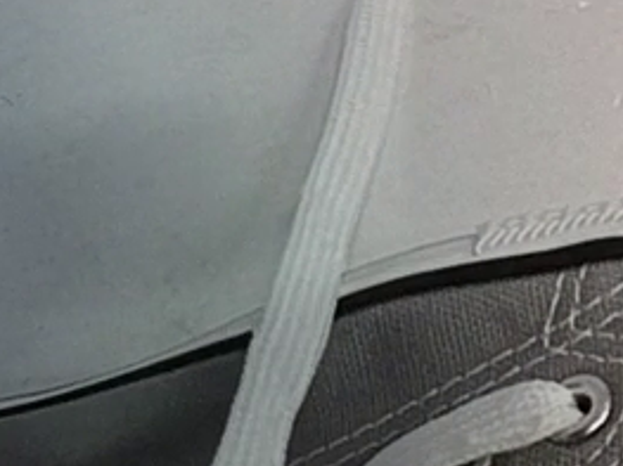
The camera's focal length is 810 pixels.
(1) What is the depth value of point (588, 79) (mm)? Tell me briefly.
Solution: Maybe 135 millimetres.
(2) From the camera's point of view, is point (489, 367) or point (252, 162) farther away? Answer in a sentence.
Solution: I'd go with point (252, 162).
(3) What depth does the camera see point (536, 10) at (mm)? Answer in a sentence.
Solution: Point (536, 10) sits about 139 millimetres away.
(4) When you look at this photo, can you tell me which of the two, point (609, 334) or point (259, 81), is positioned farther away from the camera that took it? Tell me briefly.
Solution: Probably point (259, 81).
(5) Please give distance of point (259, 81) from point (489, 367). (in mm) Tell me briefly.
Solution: Around 78 millimetres, point to point.
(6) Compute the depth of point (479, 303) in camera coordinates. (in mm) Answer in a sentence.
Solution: I'd say 110 millimetres.
